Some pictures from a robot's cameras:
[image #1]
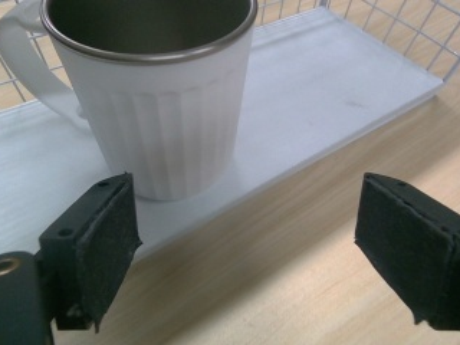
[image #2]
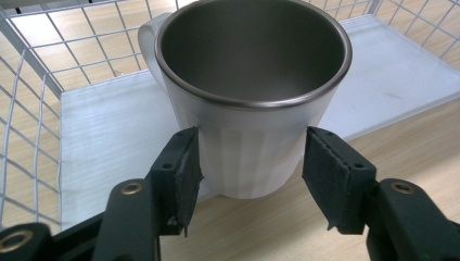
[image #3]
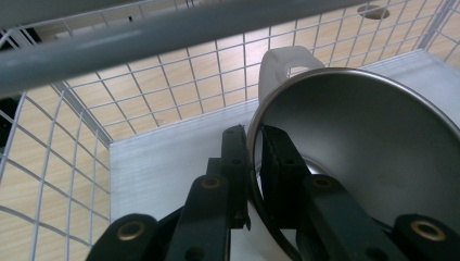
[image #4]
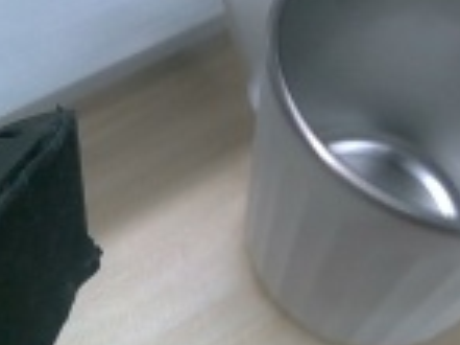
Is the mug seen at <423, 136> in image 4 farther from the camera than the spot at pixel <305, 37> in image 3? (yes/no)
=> No.
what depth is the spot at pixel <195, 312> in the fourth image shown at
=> About 8.7 inches.
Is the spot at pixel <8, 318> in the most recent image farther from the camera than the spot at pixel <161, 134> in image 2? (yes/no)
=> No.
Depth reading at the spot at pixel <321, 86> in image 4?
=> About 8.6 inches.
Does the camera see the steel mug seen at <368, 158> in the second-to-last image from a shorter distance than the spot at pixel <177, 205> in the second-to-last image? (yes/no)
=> Yes.
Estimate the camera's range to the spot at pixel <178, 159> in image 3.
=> About 8.9 inches.
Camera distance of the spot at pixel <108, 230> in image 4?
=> About 9.1 inches.
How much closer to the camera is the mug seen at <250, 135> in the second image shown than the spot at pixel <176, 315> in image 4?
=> 5.2 inches.
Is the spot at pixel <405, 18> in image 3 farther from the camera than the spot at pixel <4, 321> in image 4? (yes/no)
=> Yes.
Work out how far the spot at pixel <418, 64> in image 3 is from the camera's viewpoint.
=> About 11.2 inches.
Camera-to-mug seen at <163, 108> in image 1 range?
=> About 4.8 inches.
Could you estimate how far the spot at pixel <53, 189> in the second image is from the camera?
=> About 6.6 inches.
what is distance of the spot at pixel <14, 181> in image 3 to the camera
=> About 9.6 inches.
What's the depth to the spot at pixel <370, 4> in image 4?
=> About 7.5 inches.
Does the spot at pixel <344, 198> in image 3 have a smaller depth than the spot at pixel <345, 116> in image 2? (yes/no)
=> Yes.
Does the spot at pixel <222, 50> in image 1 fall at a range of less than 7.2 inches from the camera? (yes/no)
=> Yes.
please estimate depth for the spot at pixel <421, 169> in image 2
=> About 7.9 inches.
